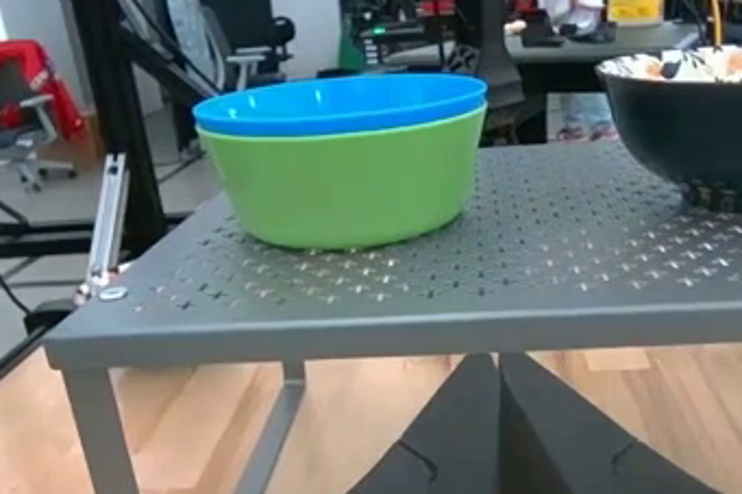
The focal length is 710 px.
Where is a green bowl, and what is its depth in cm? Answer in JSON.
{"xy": [353, 181], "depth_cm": 24.6}
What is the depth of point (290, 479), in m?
0.387
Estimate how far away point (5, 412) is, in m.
0.473
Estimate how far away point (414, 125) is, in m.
0.245
